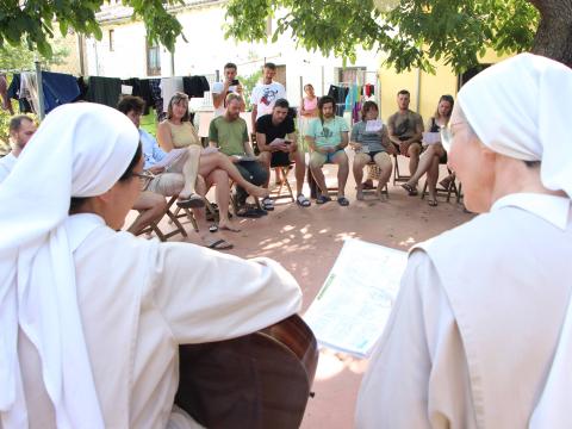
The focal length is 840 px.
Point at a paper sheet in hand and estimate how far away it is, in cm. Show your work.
Position in the image: (356, 297)
Edge pixels: (333, 348), (381, 246)
Span in pixels = √((381 − 333)² + (348 − 246)²) = 113 px
True span ≈ 26.0 cm
Distance = focal length × true span ÷ span in pixels = 840 × 26.0 ÷ 113 = 193.3 cm
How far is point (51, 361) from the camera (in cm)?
177.5
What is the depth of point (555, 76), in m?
1.731
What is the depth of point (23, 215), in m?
1.800
